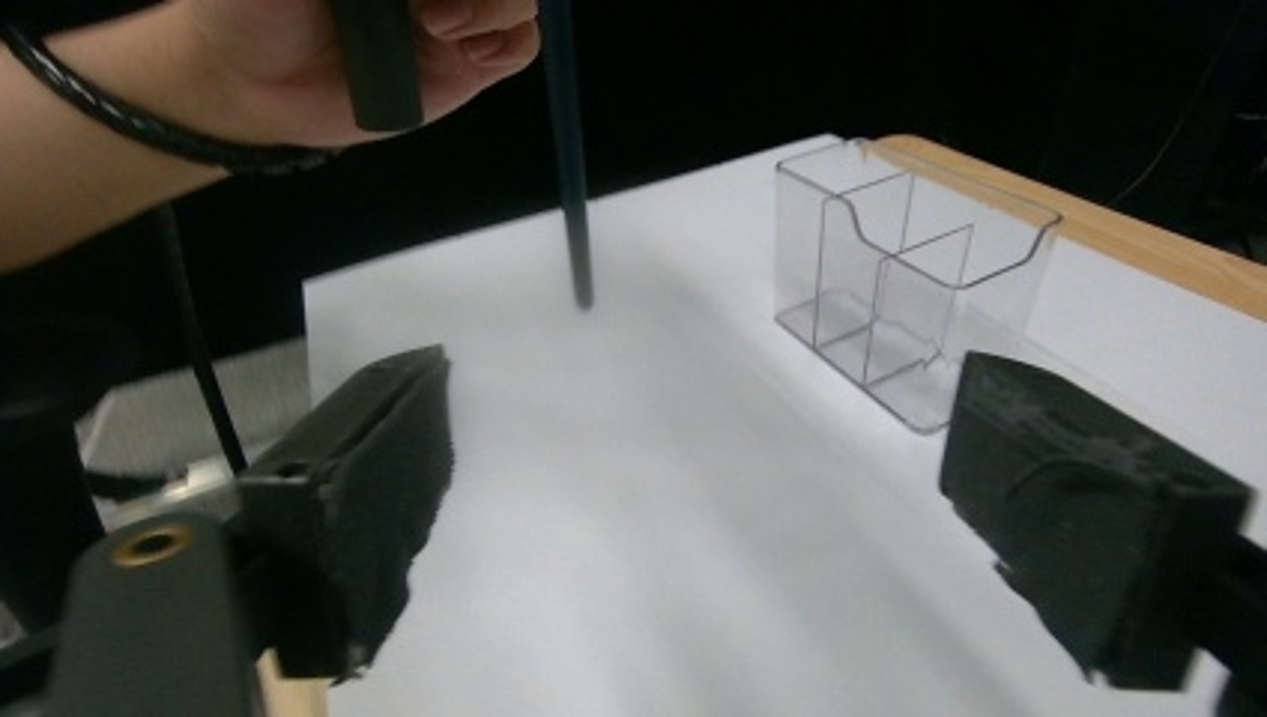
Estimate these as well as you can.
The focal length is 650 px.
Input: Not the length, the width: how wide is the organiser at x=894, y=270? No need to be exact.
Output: 131 millimetres
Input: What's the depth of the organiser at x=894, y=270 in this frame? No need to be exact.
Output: 291 millimetres
